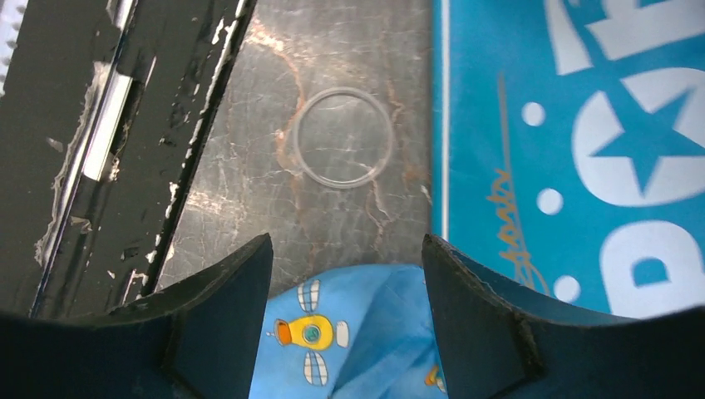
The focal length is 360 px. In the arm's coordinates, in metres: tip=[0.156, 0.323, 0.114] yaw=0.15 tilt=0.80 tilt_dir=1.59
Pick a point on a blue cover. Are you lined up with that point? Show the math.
Blue cover: at (569, 76)
Spot straight below the gripper: (328, 210)
Error right in the picture: about 0.163 m
Error up in the picture: about 0.092 m
Picture right, in the arm's axes = (cos(yaw), sin(yaw)) = (cos(0.15), sin(0.15)) = (0.989, 0.149)
Picture up, in the arm's axes = (-sin(yaw), cos(yaw)) = (-0.149, 0.989)
Move = error right * picture right + error up * picture up = 0.163 * (0.989, 0.149) + 0.092 * (-0.149, 0.989) = (0.147, 0.115) m
New position = tip + move = (0.156, 0.323) + (0.147, 0.115) = (0.303, 0.438) m
Length of the move = sqrt(0.147^2 + 0.115^2) = 0.187 m
Lined up (within 0.02 m)? 0.187 >= 0.02, so no
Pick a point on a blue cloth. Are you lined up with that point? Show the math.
Blue cloth: at (348, 341)
Spot straight below the gripper: (328, 210)
Error right in the picture: about 0.008 m
Error up in the picture: about -0.075 m
Picture right, in the arm's axes = (cos(yaw), sin(yaw)) = (cos(0.15), sin(0.15)) = (0.989, 0.149)
Picture up, in the arm's axes = (-sin(yaw), cos(yaw)) = (-0.149, 0.989)
Move = error right * picture right + error up * picture up = 0.008 * (0.989, 0.149) + (-0.075) * (-0.149, 0.989) = (0.019, -0.073) m
New position = tip + move = (0.156, 0.323) + (0.019, -0.073) = (0.175, 0.250) m
Length of the move = sqrt(0.019^2 + (-0.073)^2) = 0.075 m
Lined up (within 0.02 m)? 0.075 >= 0.02, so no
